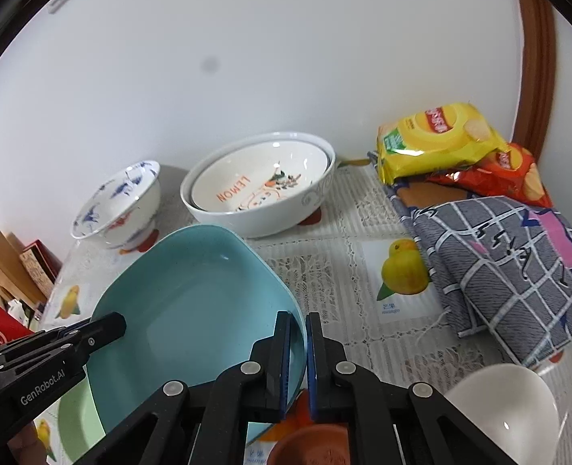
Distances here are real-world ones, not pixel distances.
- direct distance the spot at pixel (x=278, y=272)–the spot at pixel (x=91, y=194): 464 mm
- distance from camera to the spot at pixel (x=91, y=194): 414 mm
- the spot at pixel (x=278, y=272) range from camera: 255 mm
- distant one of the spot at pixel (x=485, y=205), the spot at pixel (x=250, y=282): the spot at pixel (x=485, y=205)
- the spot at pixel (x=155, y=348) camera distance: 142 mm
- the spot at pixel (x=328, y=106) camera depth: 349 mm
